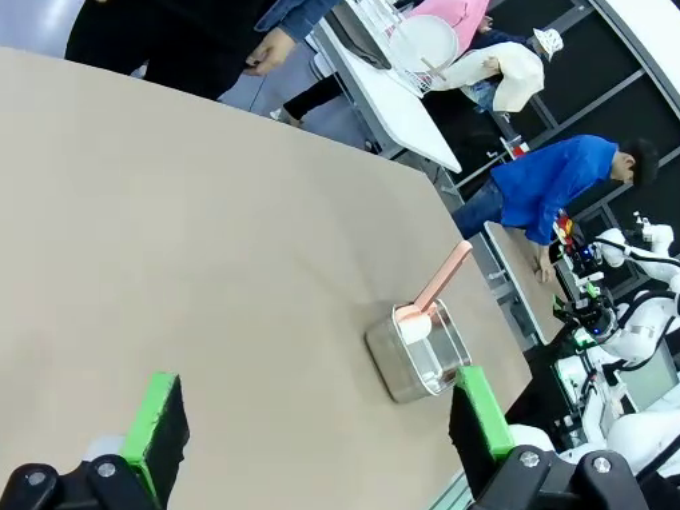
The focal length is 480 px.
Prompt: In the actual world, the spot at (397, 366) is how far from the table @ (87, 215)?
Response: 0.390 m

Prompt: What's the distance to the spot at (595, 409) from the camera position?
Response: 2.046 m

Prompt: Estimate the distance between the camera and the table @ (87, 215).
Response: 0.379 m

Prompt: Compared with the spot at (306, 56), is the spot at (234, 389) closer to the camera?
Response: yep

